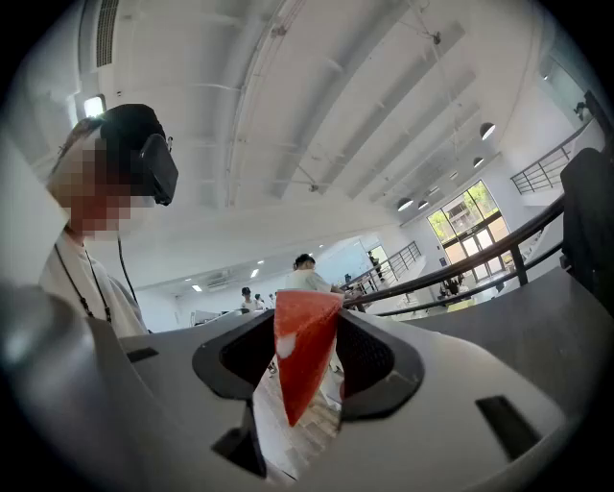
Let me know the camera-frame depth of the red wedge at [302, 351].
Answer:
I'd say 0.073 m.
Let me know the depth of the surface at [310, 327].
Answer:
I'd say 0.076 m.
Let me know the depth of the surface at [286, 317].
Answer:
I'd say 0.080 m.
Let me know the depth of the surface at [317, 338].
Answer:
I'd say 0.078 m.
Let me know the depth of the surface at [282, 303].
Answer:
I'd say 0.089 m.
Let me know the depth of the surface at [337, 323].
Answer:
I'd say 0.087 m.
